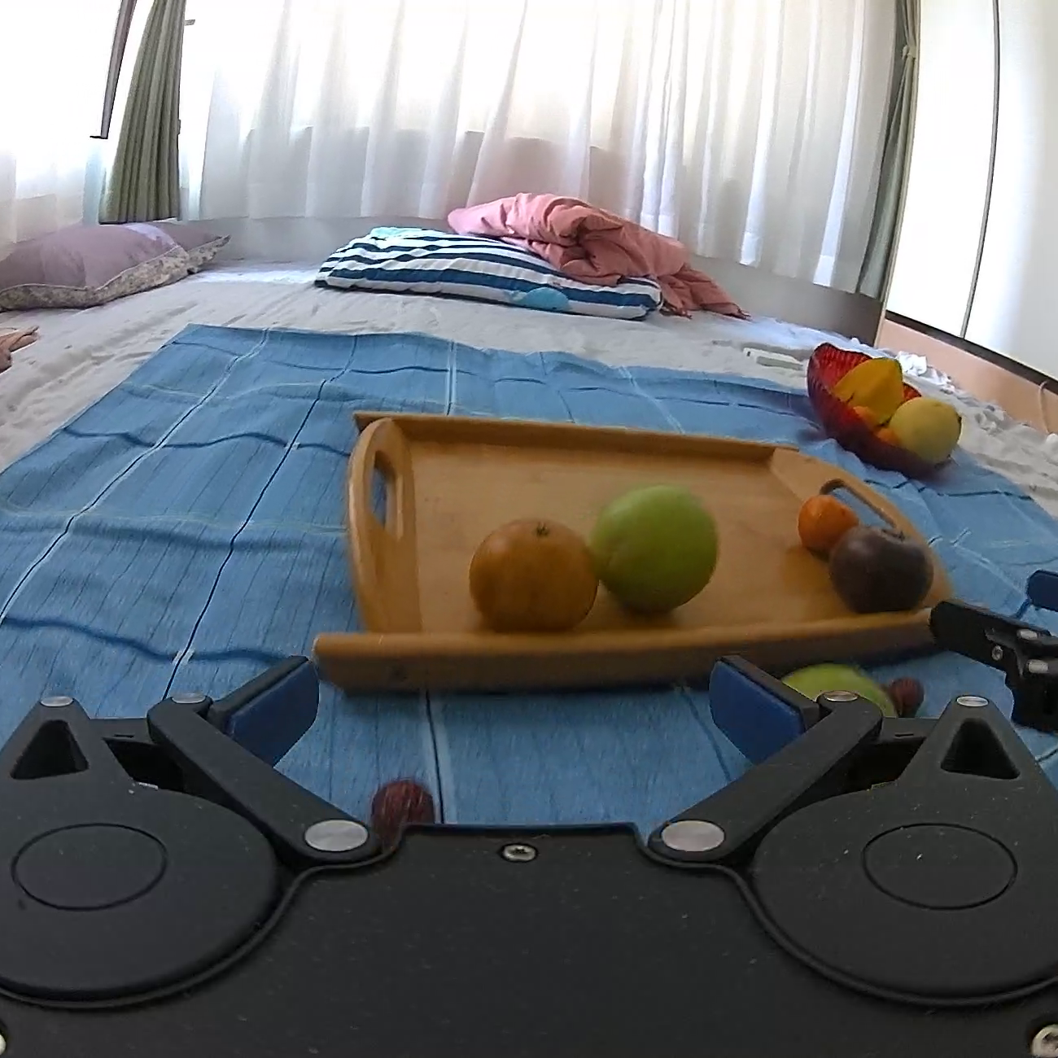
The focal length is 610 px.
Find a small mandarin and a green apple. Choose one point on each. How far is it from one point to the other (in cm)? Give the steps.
Small mandarin: pixel (825, 520), depth ≈ 35.2 cm
Green apple: pixel (656, 545), depth ≈ 25.4 cm
Difference across the image ≈ 13.7 cm
Depth difference = 35.2 − 25.4 = 9.8 cm
Total distance = √(difference across the image² + depth difference²) = √(13.7² + 9.8²) = 16.8 cm
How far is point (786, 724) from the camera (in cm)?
9.8
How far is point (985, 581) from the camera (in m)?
0.364
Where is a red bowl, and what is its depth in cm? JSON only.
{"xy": [828, 384], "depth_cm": 65.2}
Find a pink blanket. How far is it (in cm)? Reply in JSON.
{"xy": [587, 237], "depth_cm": 113.8}
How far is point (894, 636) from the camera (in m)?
0.276
